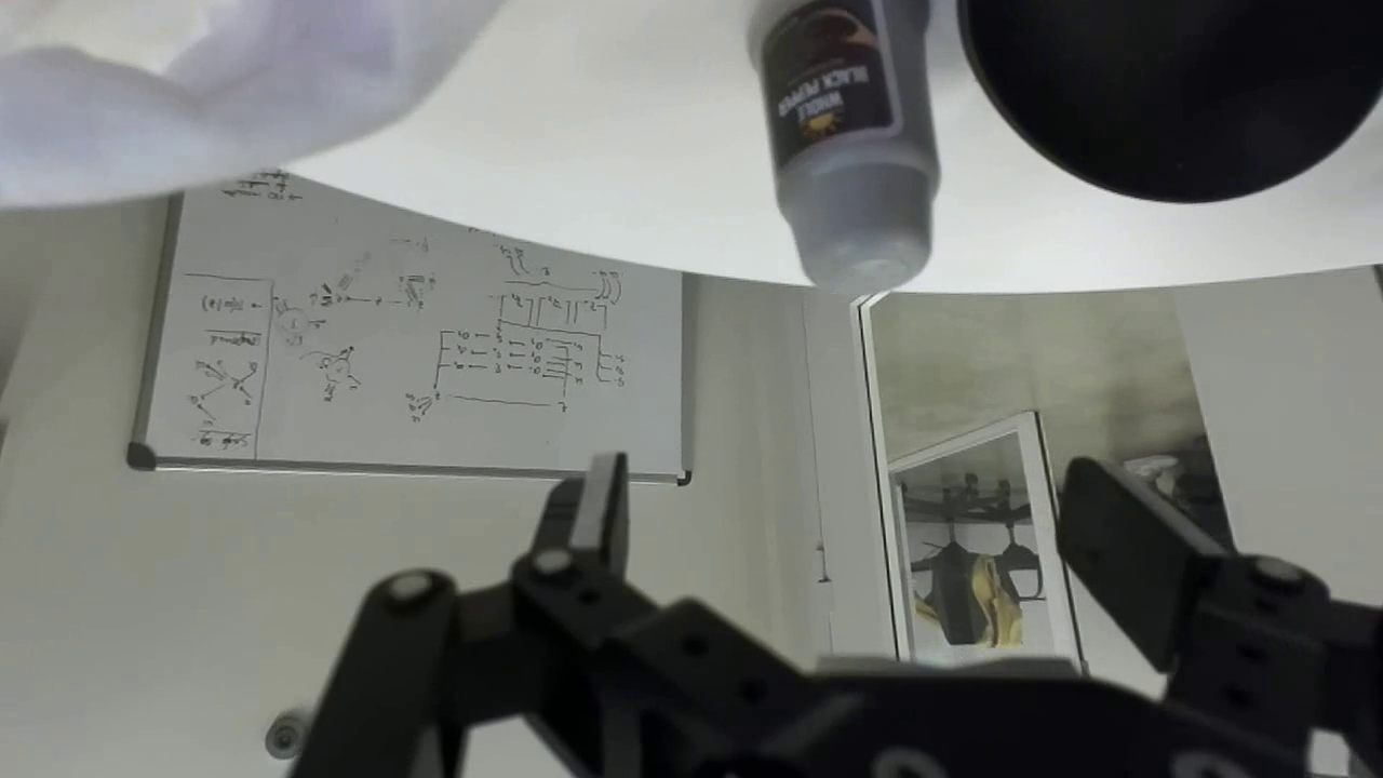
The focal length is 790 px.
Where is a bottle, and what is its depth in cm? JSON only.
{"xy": [837, 50], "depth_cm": 17.6}
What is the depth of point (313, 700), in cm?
118.6
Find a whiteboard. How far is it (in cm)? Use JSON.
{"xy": [386, 341], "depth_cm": 137.6}
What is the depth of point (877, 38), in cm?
17.6
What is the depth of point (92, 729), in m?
1.09
